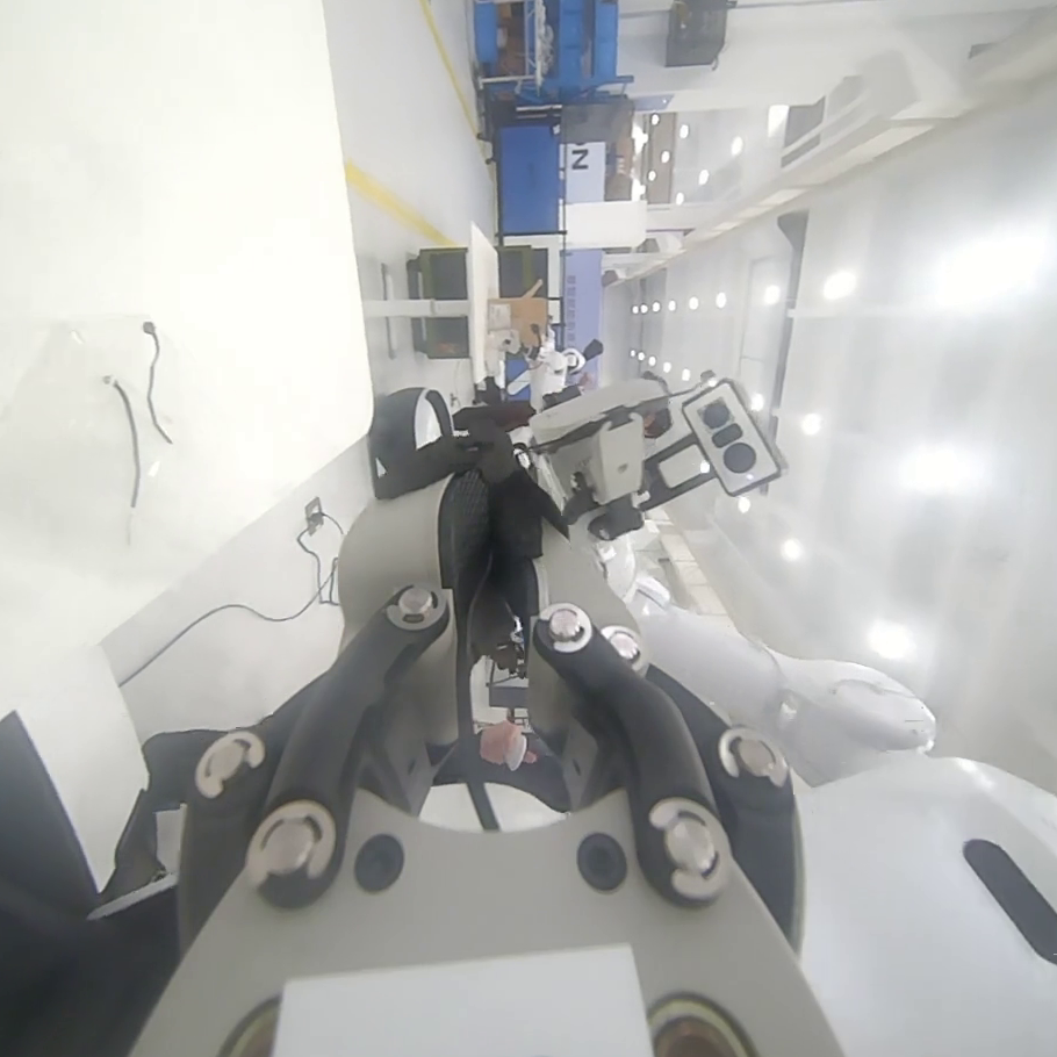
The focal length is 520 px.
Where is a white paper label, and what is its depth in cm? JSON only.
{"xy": [540, 1032], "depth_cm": 4.7}
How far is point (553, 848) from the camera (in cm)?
6.2
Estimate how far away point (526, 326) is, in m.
2.190
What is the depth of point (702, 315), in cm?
671.3
